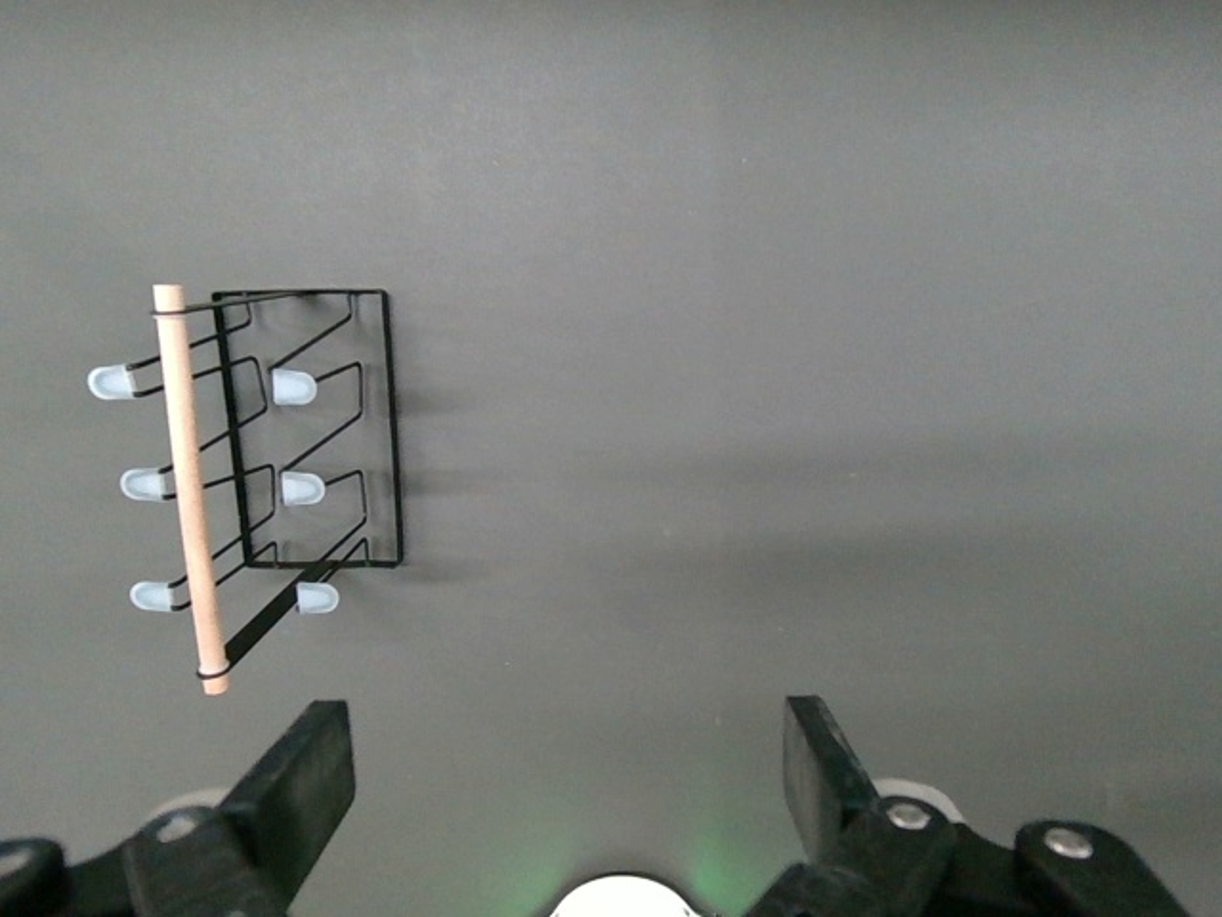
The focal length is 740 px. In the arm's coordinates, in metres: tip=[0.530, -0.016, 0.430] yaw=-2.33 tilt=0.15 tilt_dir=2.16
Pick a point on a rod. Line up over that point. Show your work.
Rod: pixel (167, 297)
Going straight down, the gripper lands at: (620, 418)
Error right in the picture ≈ -0.202 m
Error up in the picture ≈ 0.102 m
Picture right, in the arm's axes = (cos(yaw), sin(yaw)) = (cos(-2.33), sin(-2.33)) = (-0.688, -0.725)
Picture up, in the arm's axes = (-sin(yaw), cos(yaw)) = (0.725, -0.688)
Move = error right · picture right + error up · picture up = -0.202 · (-0.688, -0.725) + 0.102 · (0.725, -0.688) = (0.213, 0.076) m
New position = tip + move = (0.530, -0.016) + (0.213, 0.076) = (0.743, 0.060) m
Length of the move = √(0.213² + 0.076²) = 0.226 m
Lined up to begin with (within 0.02 m)? 0.226 ≥ 0.02, so no
